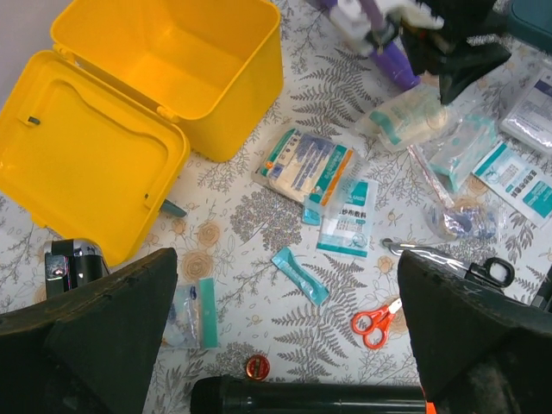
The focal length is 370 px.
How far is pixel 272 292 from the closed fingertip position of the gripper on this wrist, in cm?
29.1

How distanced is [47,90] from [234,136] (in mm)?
212

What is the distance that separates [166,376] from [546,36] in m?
0.625

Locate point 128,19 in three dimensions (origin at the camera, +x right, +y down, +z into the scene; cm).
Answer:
(-19.1, -24.3, 48.6)

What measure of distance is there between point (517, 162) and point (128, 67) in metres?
0.527

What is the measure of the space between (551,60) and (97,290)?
59.7 cm

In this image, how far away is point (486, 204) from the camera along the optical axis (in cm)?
43.2

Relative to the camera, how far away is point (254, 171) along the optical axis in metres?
0.468

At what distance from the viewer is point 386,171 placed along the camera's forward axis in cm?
45.6

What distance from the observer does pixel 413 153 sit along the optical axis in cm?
45.4

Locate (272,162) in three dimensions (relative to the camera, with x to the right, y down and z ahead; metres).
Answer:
(-0.004, -0.054, 0.459)

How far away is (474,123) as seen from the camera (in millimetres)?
439

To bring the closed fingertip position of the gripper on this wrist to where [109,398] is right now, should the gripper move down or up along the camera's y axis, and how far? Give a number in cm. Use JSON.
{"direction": "down", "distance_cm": 2.9}

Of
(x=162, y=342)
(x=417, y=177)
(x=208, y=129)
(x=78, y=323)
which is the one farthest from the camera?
(x=417, y=177)

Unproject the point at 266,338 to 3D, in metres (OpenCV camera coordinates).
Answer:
(-0.011, 0.148, 0.415)

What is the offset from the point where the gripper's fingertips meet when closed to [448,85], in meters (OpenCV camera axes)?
(0.161, -0.136, 0.198)

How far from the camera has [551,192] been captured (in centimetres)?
42.5

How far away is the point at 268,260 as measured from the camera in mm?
440

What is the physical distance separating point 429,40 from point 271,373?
0.361 m

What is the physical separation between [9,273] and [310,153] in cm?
40.4

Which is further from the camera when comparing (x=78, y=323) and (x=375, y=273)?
(x=375, y=273)

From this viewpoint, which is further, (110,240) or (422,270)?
(110,240)

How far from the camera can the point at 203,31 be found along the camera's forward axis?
1.694 feet

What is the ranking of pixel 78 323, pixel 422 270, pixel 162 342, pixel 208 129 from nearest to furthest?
pixel 78 323 → pixel 422 270 → pixel 208 129 → pixel 162 342

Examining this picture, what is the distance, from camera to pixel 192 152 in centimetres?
48.9

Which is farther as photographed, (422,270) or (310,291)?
(310,291)

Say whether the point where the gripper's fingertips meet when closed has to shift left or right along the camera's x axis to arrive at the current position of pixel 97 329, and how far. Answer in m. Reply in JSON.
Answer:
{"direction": "left", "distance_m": 0.046}
